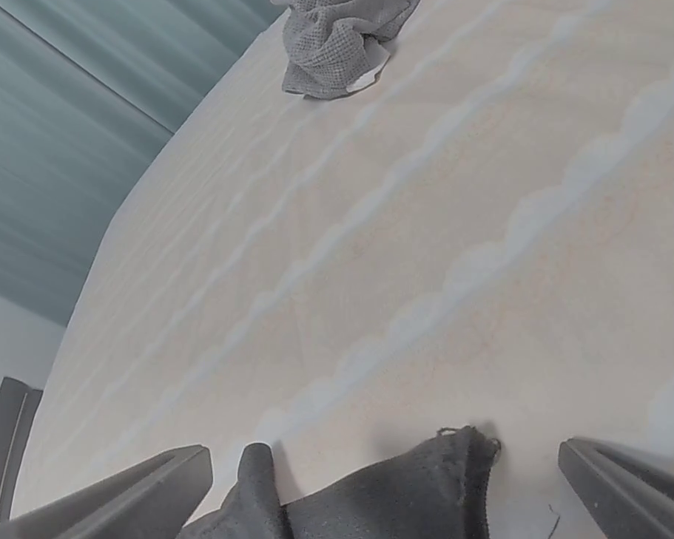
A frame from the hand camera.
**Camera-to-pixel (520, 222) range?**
Roughly 0.124 m

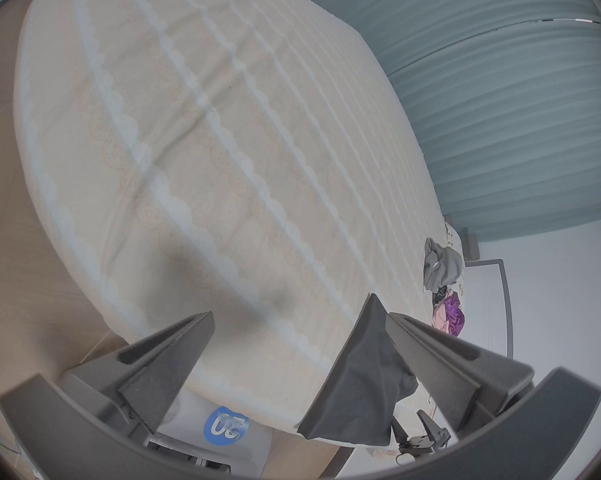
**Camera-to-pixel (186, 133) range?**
Roughly 0.129 m

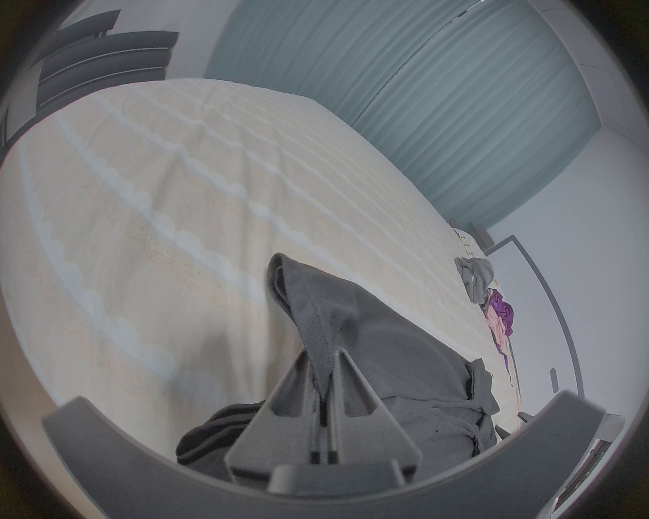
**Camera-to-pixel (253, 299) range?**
Roughly 0.122 m

